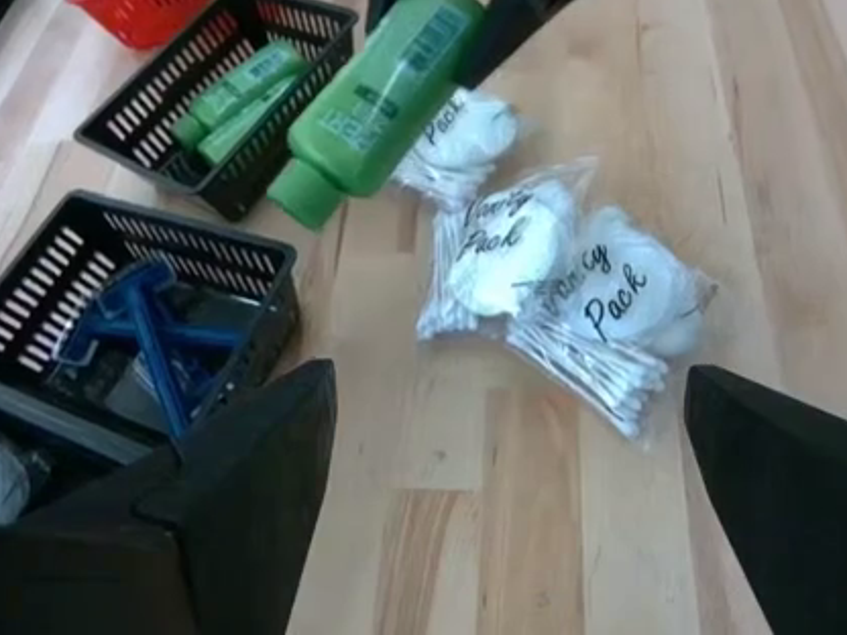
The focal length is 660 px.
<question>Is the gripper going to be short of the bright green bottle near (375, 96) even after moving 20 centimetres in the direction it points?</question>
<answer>no</answer>
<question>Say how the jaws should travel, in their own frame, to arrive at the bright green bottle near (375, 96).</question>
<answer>left: 3.5 centimetres, up: 3.6 centimetres, forward: 12.6 centimetres</answer>
